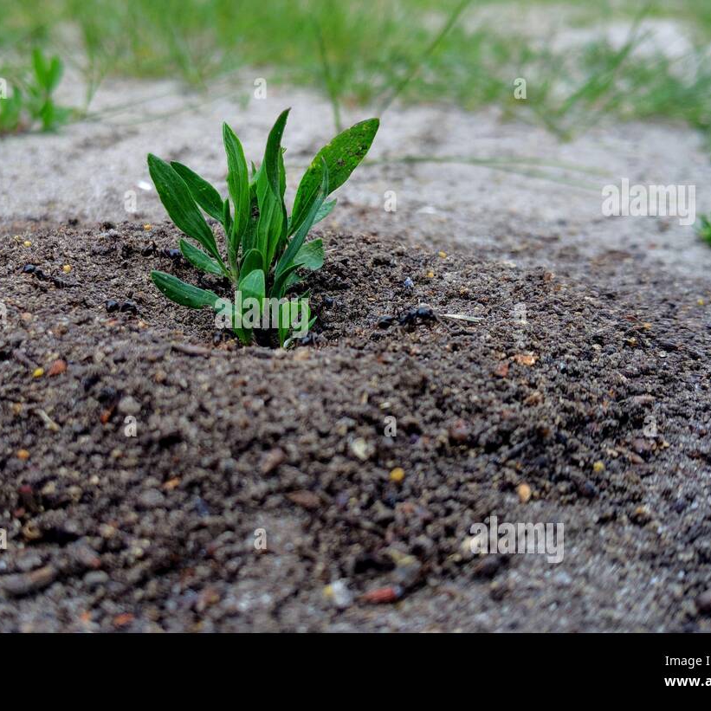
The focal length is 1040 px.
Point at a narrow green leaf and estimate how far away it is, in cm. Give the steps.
Location: (237, 189)
Opposite edges: (228, 125), (237, 262)
Size in pixels = sqrt((237 - 228)^2 + (262 - 125)^2) = 137 px
Actual size ≈ 4.5 cm
Depth = focal length * actual size / size in pixels = 1040 * 4.5 / 137 = 34.2 cm
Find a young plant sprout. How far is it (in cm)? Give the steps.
Location: (256, 230)
Opposite edges: (211, 307), (371, 119)
Size in pixels = sqrt((371 - 211)^2 + (307 - 119)^2) = 247 px
Actual size ≈ 8.2 cm
Depth = focal length * actual size / size in pixels = 1040 * 8.2 / 247 = 34.5 cm
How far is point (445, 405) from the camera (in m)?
0.31
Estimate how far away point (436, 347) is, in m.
0.34
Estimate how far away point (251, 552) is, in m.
0.28
